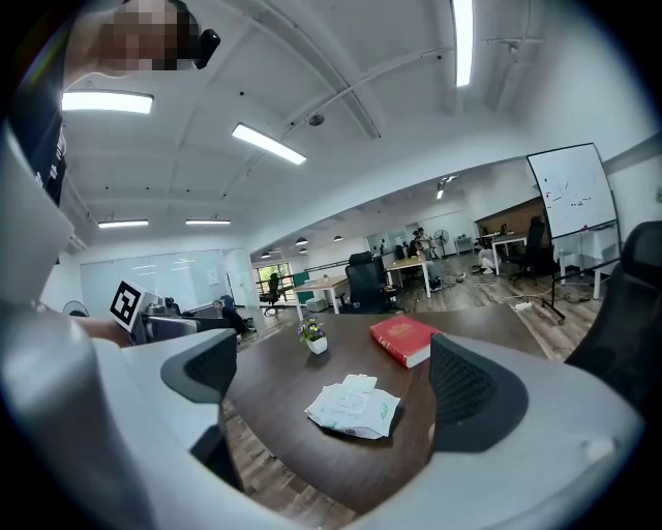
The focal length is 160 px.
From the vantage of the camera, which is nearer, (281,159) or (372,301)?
(372,301)

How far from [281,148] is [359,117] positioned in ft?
4.99

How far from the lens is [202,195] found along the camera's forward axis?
3602mm

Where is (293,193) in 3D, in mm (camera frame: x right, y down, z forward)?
(-996, -1794, 4035)

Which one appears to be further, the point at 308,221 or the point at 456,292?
the point at 308,221

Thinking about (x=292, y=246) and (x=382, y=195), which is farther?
(x=292, y=246)

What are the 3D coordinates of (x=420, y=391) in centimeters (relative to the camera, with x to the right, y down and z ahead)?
(23.0, 33.8, 29.3)

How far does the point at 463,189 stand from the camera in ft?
13.41

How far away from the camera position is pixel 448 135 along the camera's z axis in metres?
1.97

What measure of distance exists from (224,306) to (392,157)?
4.67m

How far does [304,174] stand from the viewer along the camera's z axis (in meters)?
3.75

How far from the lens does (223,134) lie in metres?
2.08

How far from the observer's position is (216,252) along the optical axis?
4.79m

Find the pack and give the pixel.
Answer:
(354, 407)

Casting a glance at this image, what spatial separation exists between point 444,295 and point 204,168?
18.863 feet

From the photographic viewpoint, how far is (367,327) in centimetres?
76.1

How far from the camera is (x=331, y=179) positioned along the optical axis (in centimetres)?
338.4

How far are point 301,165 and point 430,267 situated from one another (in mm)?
4050
